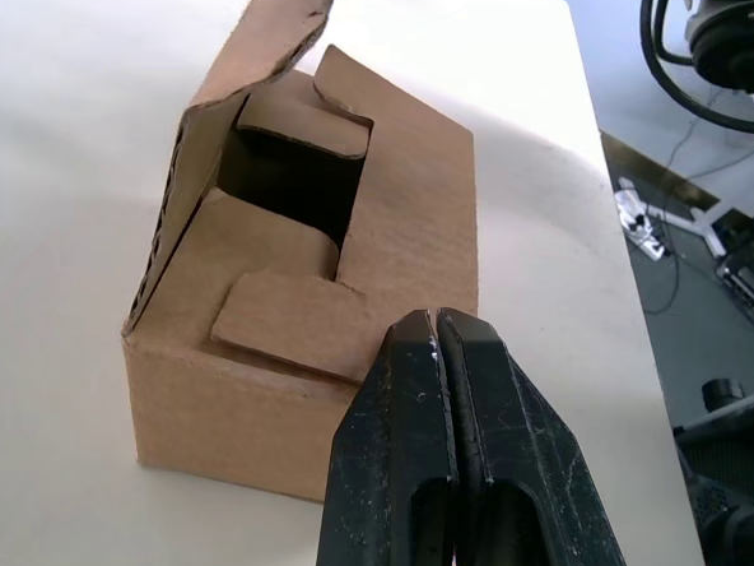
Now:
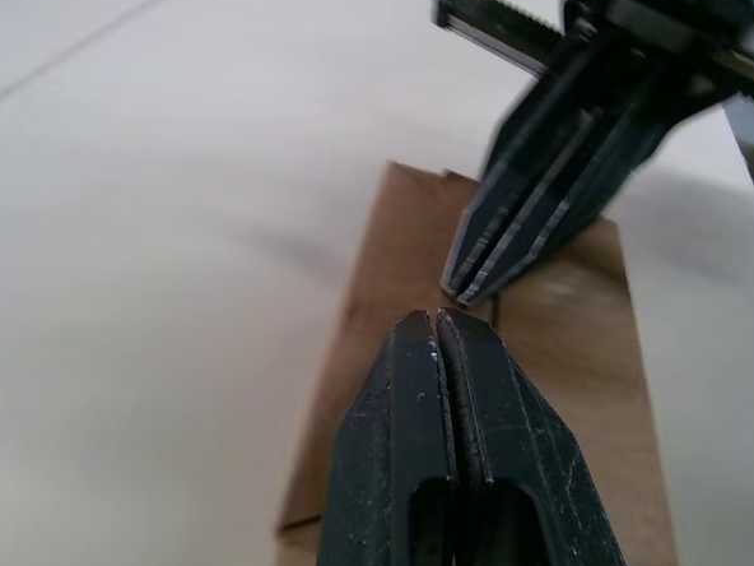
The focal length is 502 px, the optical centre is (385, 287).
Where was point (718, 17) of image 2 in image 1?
out of view
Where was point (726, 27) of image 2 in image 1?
out of view
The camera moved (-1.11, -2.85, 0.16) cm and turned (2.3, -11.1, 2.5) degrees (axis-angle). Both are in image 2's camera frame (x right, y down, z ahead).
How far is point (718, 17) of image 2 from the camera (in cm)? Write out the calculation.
Same point in image 1: out of view, so can't triangulate
Depth ≈ 11.2 cm
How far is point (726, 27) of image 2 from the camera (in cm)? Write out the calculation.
Same point in image 1: out of view, so can't triangulate
Depth ≈ 11.1 cm
